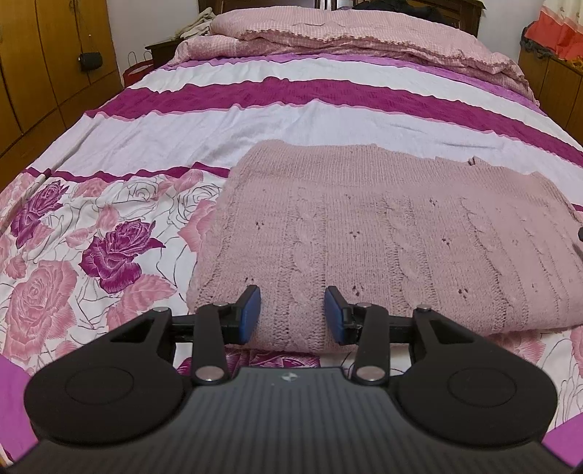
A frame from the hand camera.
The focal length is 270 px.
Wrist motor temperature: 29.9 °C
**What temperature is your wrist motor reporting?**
29.9 °C

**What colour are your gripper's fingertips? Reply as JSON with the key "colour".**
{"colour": "blue"}

**Looking at this photo, is the rose-print bedsheet at (91,226) or the pink quilt at (346,40) farther from where the picture was taken?**
pink quilt

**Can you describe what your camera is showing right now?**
A dusty-pink knitted item lies on a bed with rose-print and striped bedding, with a black two-fingered gripper in the foreground and wooden furniture behind.

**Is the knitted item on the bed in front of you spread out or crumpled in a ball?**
Spread out

